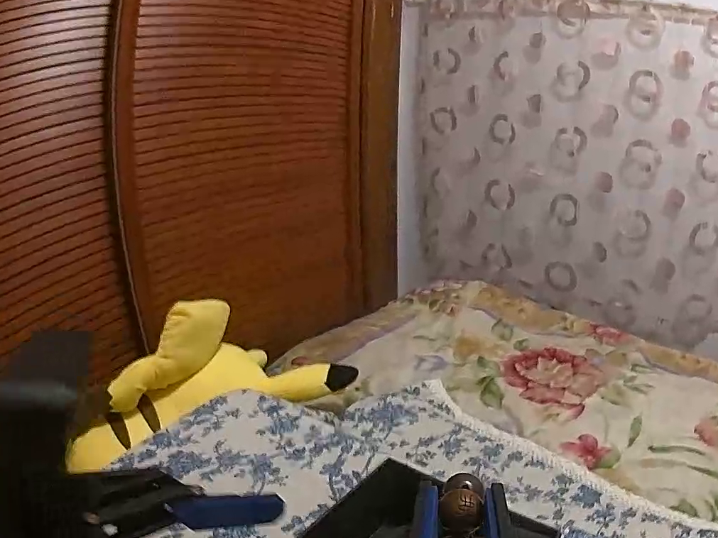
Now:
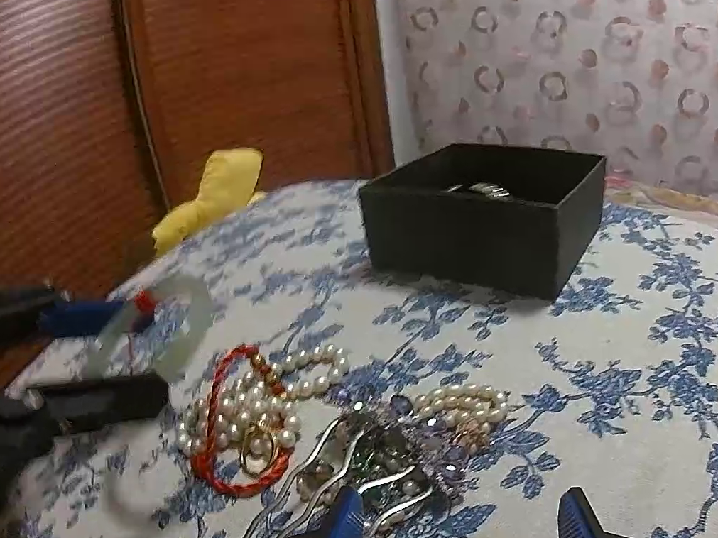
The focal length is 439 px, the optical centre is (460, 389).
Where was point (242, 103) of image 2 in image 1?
[228, 216]
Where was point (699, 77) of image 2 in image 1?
[714, 207]
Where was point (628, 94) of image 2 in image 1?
[640, 224]
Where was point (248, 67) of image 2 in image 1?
[239, 175]
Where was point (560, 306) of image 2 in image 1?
out of view
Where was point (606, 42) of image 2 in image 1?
[624, 165]
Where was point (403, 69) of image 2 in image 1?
[415, 170]
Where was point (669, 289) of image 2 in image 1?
out of view
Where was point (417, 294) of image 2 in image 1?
out of view
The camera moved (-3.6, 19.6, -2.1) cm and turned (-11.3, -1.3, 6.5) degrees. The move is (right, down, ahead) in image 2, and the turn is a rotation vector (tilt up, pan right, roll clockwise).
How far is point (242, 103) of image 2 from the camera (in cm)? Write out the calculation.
Same point in image 1: (228, 216)
Lens distortion: too large to triangulate
Depth: about 78.5 cm
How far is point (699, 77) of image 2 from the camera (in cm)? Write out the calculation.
Same point in image 1: (714, 207)
Lens distortion: too large to triangulate
Depth: about 131.8 cm
